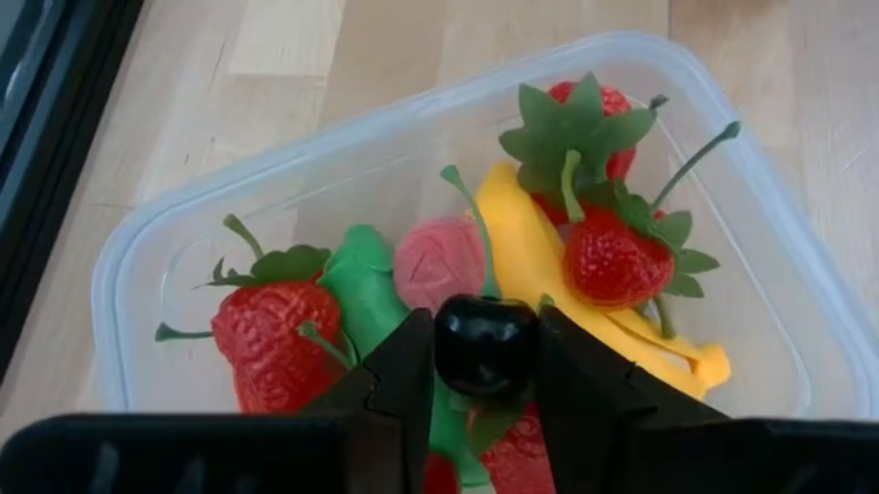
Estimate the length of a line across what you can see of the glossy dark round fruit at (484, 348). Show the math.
Actual span ≈ 2.1 cm
Endpoints: (481, 397), (489, 298)
Span in pixels = sqrt((489 - 481)^2 + (397 - 298)^2) = 99 px
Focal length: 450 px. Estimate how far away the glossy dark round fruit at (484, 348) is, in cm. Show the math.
Depth = focal length * actual span / span in pixels = 450 * 2.1 / 99 = 9.5 cm
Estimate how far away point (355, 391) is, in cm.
6.5
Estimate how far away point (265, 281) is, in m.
0.119
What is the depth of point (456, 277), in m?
0.114
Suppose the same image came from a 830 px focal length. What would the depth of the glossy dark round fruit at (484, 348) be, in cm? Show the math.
Depth = focal length * actual span / span in pixels = 830 * 2.1 / 99 = 17.6 cm
